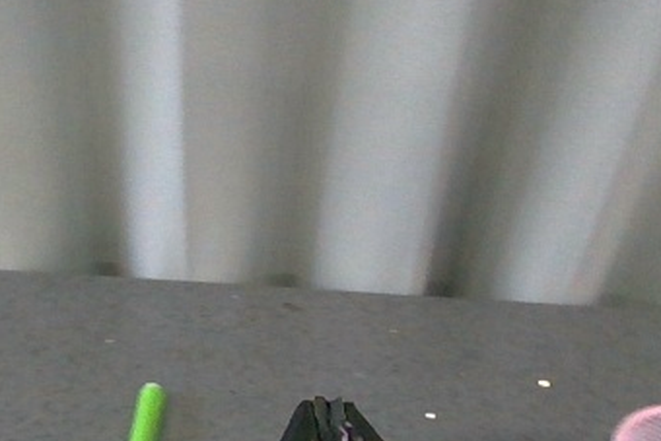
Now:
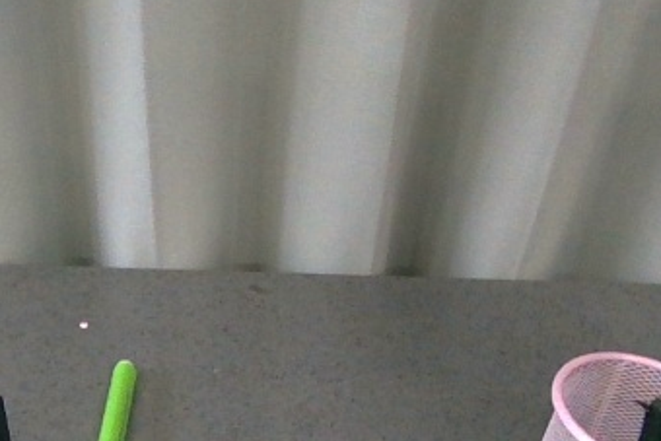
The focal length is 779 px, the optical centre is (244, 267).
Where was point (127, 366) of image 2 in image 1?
[154, 389]
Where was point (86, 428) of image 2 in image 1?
out of view
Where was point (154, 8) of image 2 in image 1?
[193, 13]
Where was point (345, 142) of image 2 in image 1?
[389, 157]
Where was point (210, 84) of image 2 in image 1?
[249, 92]
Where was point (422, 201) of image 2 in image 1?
[466, 217]
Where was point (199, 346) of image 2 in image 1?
[229, 368]
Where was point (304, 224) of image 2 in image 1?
[341, 239]
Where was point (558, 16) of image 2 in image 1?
[625, 31]
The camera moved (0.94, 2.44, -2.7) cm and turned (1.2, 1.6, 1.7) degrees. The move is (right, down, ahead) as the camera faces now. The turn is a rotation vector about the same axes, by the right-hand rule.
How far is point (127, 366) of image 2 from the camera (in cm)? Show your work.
Match in image 1: (154, 389)
Lens distortion: small
With the camera's turn undone = (154, 389) rotated by (-1.2, -1.6, -1.7) degrees = (135, 409)
Disparity in y = 409 − 366 = 43 px
Pixels from centre = 409 − 267 = 142 px
Depth = (focal length × move down − pixels from centre × move ahead) ÷ disparity = (779 × 2.44 − 142 × (-2.7)) ÷ 43 = (1900.76 − (-383.4)) ÷ 43 = 2284.16 ÷ 43 = 53.1 cm
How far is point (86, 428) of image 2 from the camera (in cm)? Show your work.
Match in image 1: out of view, so can't triangulate
Depth ≈ 48.7 cm
